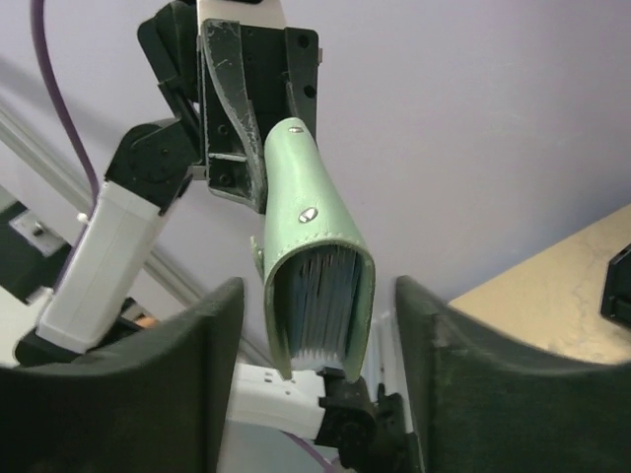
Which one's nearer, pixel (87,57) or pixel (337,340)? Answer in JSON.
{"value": "pixel (337,340)"}
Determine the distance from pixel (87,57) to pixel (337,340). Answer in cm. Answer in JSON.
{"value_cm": 67.3}
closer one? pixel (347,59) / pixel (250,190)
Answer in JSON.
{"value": "pixel (250,190)"}
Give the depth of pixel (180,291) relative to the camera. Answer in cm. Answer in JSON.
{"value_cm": 73.7}
